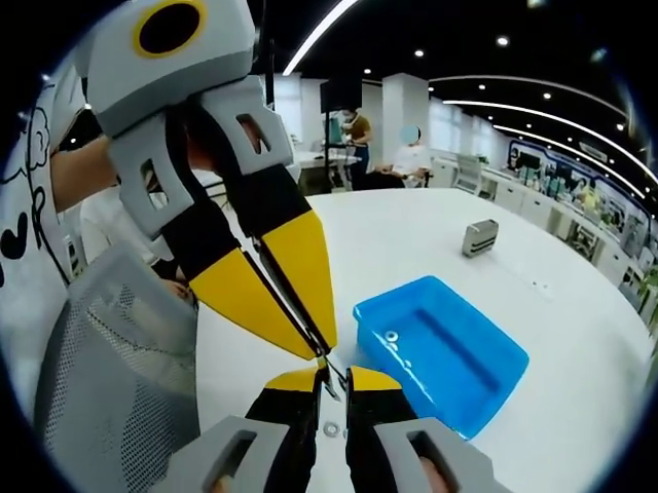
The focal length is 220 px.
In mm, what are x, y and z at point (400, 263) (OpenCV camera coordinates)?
(124, 3, 380)

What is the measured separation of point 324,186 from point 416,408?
2.381 meters

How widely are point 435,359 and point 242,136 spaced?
0.847 feet

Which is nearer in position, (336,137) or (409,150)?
(336,137)

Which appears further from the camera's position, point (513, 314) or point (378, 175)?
point (378, 175)

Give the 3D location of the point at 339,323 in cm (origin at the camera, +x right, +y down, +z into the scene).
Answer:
(1.0, 7.7, 26.5)

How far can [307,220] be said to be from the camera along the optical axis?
0.070 m

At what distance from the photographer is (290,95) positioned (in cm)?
328.3

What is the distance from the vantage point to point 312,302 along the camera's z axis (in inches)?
2.78

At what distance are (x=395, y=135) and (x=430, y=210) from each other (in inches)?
141.73

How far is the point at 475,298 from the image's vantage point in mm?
292

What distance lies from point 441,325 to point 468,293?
0.108m

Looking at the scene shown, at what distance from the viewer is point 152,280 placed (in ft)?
0.680

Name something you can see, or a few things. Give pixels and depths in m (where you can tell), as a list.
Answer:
- tweezers (330, 378)
- blue container (458, 354): 0.207 m

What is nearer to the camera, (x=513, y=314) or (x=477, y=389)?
(x=477, y=389)

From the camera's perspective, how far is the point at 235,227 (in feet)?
1.740

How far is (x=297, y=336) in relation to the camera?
0.069 m

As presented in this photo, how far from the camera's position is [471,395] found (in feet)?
0.523
